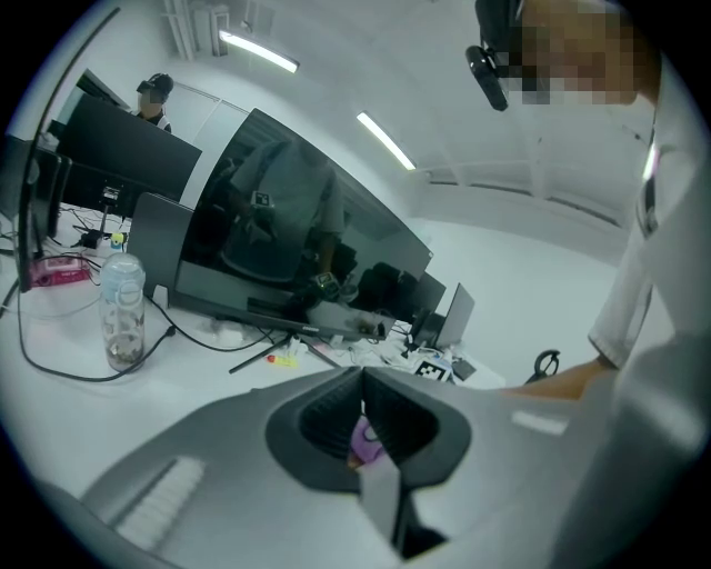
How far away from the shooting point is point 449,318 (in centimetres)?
86.2

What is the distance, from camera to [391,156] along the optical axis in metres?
3.03

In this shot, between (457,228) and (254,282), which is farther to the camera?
(457,228)

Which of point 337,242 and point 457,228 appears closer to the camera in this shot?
point 337,242

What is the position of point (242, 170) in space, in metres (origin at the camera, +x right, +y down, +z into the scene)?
(-0.190, -0.186, 0.208)

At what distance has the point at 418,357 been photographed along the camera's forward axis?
26.72 inches

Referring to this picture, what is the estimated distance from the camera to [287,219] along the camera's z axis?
28.2 centimetres

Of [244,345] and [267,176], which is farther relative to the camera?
[244,345]

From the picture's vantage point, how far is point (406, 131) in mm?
2359

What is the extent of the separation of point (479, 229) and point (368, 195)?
3.24 m

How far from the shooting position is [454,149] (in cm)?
222.8

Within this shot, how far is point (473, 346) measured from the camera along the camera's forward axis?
2157 millimetres

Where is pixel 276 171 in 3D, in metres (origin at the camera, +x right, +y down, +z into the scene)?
(-0.142, -0.194, 0.238)

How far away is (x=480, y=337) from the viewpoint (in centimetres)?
213.3

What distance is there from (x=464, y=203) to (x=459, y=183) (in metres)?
0.65

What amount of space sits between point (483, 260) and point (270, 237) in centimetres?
312.3

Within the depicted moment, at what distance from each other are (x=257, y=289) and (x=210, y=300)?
0.10m

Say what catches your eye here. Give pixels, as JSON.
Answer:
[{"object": "purple cloth", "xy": [363, 441]}]
